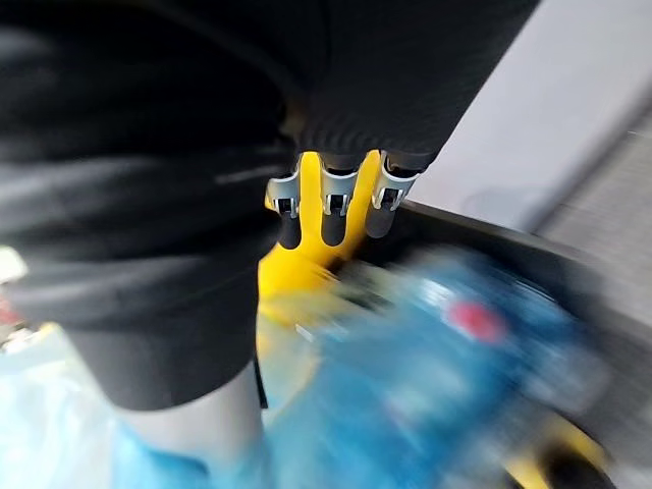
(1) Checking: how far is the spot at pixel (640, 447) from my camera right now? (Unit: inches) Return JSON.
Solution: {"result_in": 15.9}
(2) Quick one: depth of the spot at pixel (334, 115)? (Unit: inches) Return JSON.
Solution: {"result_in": 2.6}
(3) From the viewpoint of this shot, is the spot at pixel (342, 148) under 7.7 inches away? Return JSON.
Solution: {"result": true}
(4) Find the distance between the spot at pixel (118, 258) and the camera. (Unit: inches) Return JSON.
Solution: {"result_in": 2.0}
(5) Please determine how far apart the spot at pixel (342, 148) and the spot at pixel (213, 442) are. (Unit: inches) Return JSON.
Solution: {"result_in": 3.4}
